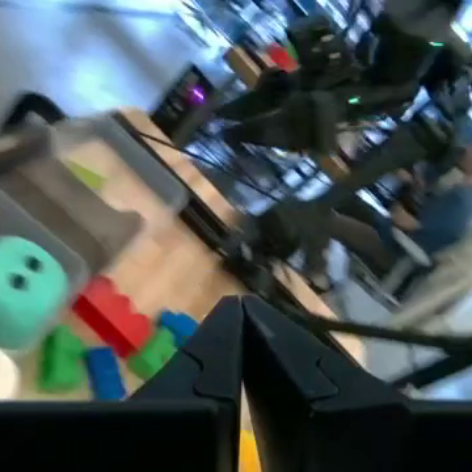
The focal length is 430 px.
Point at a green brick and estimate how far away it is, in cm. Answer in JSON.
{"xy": [148, 359], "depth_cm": 50.6}
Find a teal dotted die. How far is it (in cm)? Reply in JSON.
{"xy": [9, 293], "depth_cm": 37.3}
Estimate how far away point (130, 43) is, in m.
3.331
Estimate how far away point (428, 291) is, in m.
1.926
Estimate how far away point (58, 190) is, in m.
0.591
